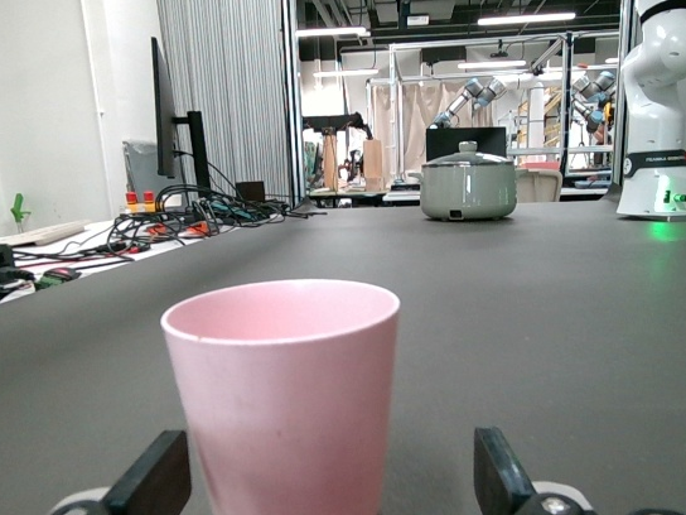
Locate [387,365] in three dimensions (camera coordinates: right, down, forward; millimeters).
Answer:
(14, 33, 148)

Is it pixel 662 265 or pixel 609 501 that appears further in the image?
pixel 662 265

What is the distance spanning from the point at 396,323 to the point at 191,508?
4.33 inches

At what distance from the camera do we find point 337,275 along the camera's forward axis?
1.995ft

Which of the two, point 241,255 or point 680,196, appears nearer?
point 241,255

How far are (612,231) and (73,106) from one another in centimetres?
267.2

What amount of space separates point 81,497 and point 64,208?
2.917 metres

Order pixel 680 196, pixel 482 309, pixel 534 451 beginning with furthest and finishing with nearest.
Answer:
pixel 680 196, pixel 482 309, pixel 534 451

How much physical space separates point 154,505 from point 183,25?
335.6cm

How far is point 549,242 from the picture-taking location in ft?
2.573

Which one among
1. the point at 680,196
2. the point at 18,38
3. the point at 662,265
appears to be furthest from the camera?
the point at 18,38

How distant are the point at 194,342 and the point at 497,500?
0.090 meters

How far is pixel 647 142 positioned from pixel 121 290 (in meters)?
1.060

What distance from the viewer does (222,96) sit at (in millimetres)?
3041

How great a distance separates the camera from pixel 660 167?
101.4cm

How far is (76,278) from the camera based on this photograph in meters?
0.685

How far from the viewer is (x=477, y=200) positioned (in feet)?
3.823

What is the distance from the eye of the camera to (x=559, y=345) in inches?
12.90

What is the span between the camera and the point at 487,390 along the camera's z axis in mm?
267

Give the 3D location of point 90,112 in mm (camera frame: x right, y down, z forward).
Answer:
(-1307, -746, 2609)

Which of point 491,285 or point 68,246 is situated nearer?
point 491,285

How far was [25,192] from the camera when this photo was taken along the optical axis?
9.010ft

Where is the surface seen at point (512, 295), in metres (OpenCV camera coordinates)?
(0.165, 0.037, 0.466)
